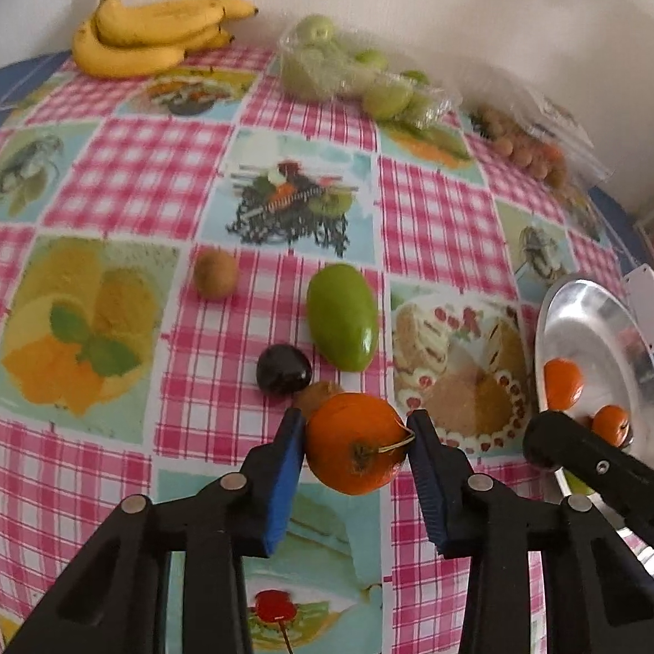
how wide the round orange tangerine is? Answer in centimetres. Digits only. 3.5
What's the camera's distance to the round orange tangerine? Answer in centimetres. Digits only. 10.5
